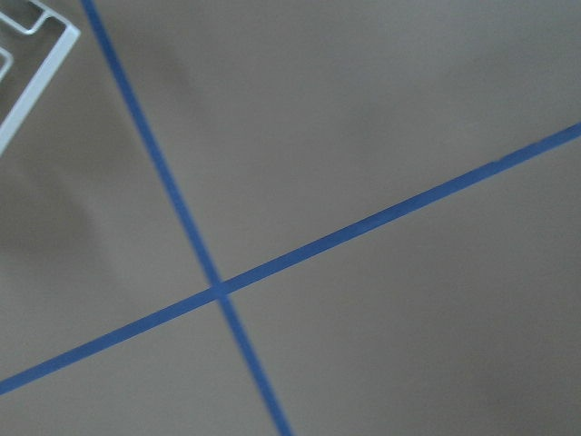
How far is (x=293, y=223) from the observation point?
1.053ft

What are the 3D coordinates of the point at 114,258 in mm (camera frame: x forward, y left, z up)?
(325, 135, -29)

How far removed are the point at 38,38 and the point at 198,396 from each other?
313 mm

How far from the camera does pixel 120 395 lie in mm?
316

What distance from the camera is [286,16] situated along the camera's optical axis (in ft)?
1.103

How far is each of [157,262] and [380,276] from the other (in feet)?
0.556

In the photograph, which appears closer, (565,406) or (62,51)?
(565,406)

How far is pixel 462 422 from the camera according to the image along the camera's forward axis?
0.992 ft

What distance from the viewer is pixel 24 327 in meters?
0.324

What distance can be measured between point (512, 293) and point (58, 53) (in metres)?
0.400

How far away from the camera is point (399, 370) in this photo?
30.8cm

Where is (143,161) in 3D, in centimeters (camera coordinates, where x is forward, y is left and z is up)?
(33.1, 11.5, 4.6)

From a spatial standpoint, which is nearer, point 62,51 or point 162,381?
point 162,381

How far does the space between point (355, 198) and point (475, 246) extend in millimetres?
95

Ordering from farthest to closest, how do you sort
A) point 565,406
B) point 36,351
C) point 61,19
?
point 61,19 → point 36,351 → point 565,406

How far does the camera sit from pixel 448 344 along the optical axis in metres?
0.308

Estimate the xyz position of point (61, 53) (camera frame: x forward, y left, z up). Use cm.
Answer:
(34.2, 18.6, 13.6)

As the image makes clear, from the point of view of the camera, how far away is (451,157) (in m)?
0.320

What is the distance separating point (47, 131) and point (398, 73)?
281 millimetres

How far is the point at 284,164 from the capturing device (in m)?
0.325

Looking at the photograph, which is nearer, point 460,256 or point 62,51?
point 460,256

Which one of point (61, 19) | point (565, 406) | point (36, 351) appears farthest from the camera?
point (61, 19)

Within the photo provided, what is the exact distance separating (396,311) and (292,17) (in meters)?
0.242
